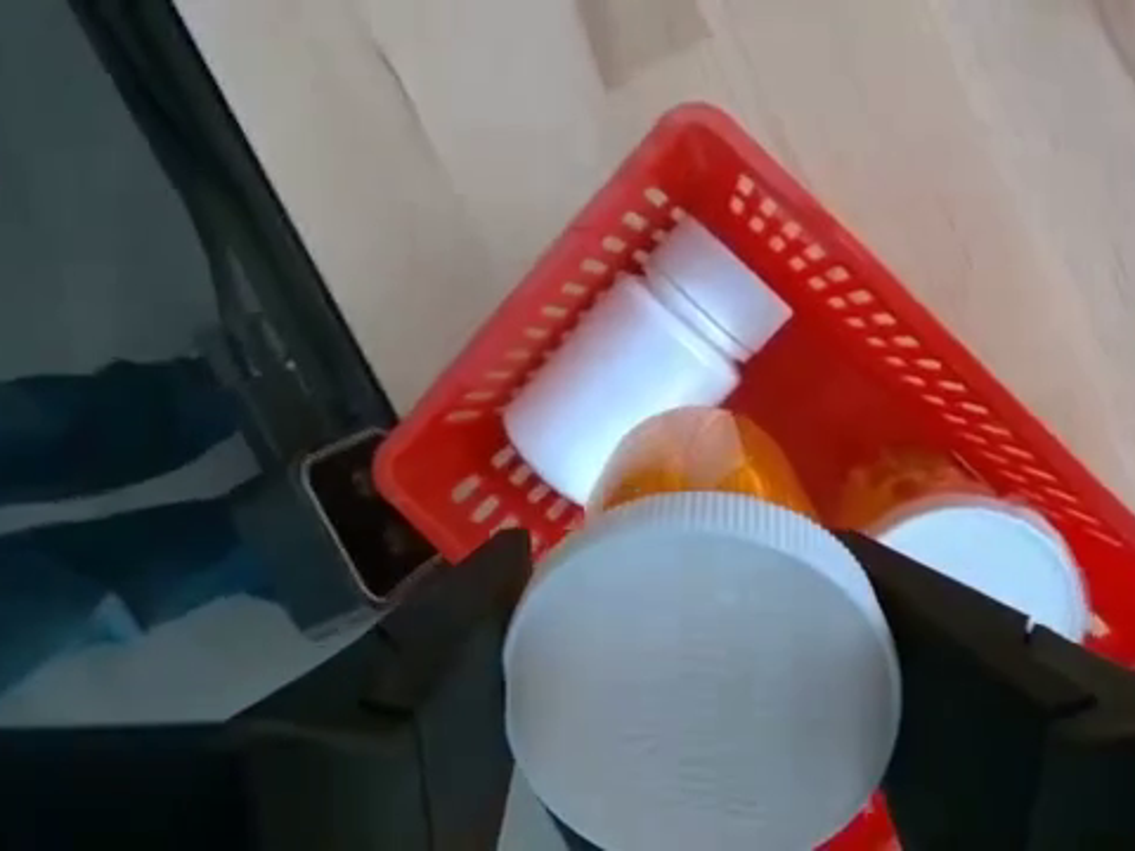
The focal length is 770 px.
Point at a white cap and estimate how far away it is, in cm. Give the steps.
Position in the image: (701, 658)
Opposite edges: (507, 671), (897, 671)
Apparent span = 897 - 507 = 390 px
Physical span ≈ 4.1 cm
Distance = focal length * physical span / apparent span = 770 * 4.1 / 390 = 8.1 cm
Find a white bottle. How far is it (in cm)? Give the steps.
Position in the image: (663, 341)
Opposite edges: (537, 473), (744, 266)
Apparent span = sqrt((744 - 537)^2 + (473 - 266)^2) = 293 px
Physical span ≈ 6.9 cm
Distance = focal length * physical span / apparent span = 770 * 6.9 / 293 = 18.1 cm
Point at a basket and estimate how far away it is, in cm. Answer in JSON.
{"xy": [864, 381], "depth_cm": 21.1}
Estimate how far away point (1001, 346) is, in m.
0.205
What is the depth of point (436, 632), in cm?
7.4
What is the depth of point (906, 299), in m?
0.153
